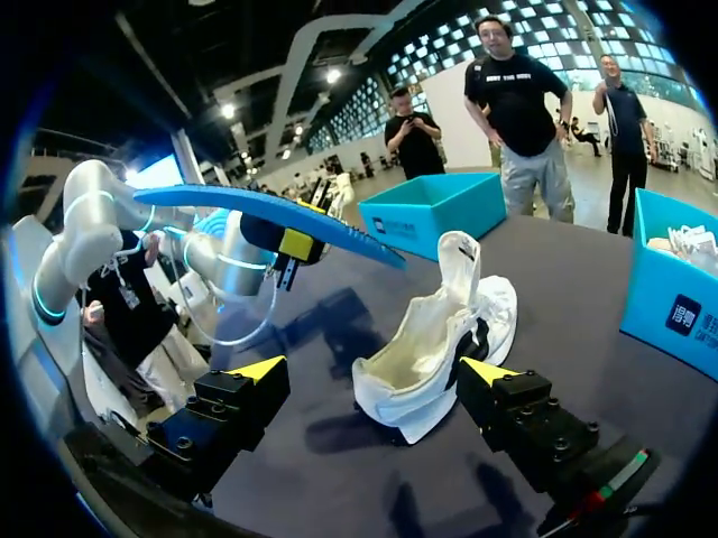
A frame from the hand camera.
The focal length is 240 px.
Tell me the distance from the viewpoint to the point at 478,266. In metres, please. 0.22
Tell me the distance from the viewpoint to the point at 367,164. In metres, please. 6.39
Tell me the distance from the viewpoint to the point at 347,201. In metres, please. 2.79
Tell me the distance from the viewpoint to the point at 259,168. In metres, please. 5.88
Tell me the distance from the viewpoint to the point at 430,187. In metres, please. 0.83
Tell me the distance from the viewpoint to the point at 384,161. In metres, please. 6.42
The point at 286,132 is how far from the camera? In metres, please. 5.70
The point at 259,168 to the point at 286,132, how far? In metres, please. 1.33
